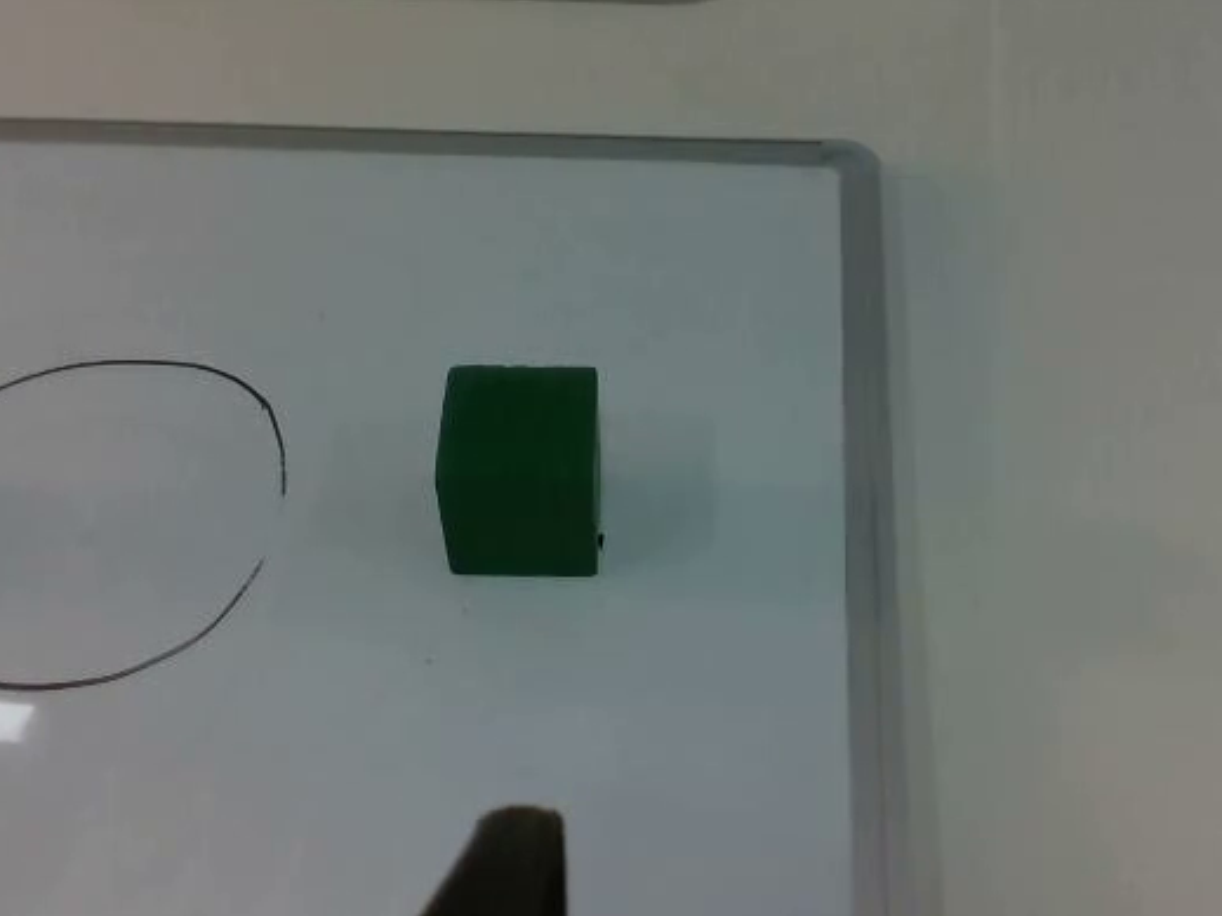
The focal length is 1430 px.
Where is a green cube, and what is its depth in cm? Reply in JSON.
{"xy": [516, 474], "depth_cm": 43.4}
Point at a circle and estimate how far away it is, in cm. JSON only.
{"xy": [90, 366], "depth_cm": 54.2}
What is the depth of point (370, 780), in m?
0.425
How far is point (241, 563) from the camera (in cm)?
48.0
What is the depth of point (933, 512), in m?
0.491
